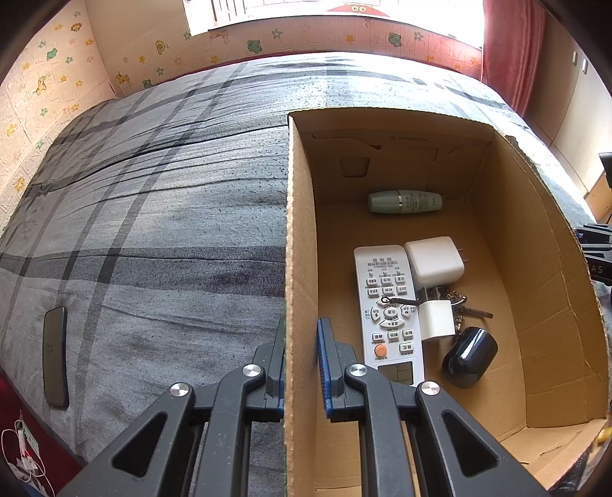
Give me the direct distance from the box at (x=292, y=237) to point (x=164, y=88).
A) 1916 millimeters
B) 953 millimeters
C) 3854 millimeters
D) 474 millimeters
B
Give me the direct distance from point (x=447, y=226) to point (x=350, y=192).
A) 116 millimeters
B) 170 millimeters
A
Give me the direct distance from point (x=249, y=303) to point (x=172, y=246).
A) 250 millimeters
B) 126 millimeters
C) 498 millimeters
B
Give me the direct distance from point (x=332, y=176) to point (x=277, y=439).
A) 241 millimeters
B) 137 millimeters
A
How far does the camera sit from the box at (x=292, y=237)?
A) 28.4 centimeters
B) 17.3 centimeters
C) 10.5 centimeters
C
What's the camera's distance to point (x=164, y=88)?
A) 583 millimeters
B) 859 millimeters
A
